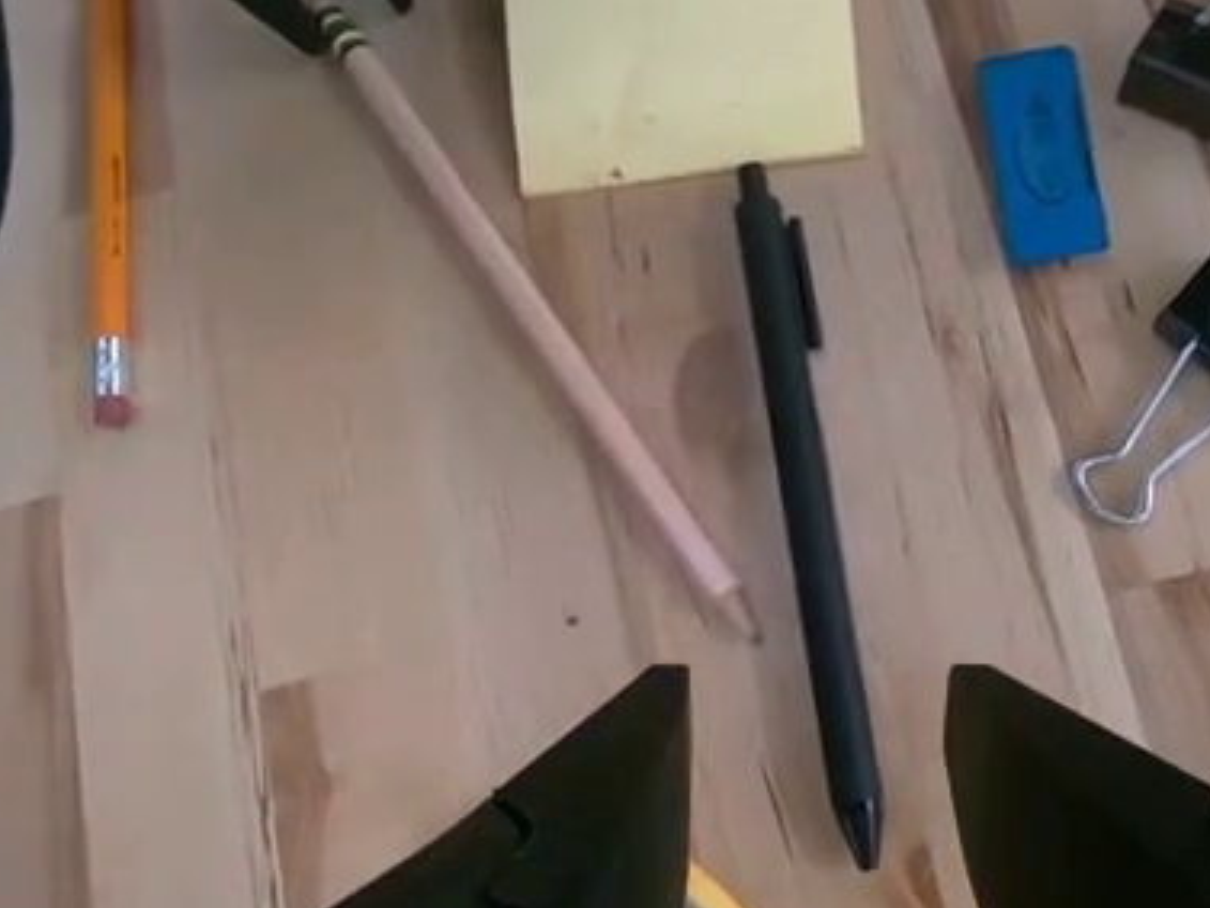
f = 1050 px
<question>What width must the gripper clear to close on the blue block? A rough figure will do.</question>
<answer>2 centimetres</answer>
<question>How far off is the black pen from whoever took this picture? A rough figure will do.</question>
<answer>21 centimetres</answer>
